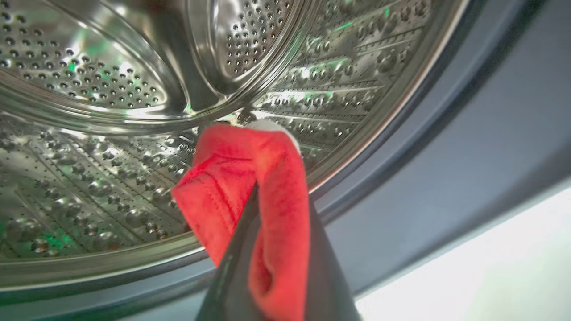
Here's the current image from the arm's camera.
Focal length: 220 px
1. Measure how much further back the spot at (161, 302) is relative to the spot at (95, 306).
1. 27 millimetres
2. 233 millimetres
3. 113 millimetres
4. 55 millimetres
1
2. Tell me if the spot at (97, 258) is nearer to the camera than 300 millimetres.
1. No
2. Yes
2
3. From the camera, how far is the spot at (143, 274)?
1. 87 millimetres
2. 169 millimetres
2
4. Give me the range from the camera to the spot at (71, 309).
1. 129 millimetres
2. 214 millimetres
1
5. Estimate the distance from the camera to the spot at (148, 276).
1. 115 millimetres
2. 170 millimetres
2
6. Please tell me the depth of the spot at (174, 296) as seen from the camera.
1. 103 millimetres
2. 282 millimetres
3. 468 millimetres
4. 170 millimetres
4
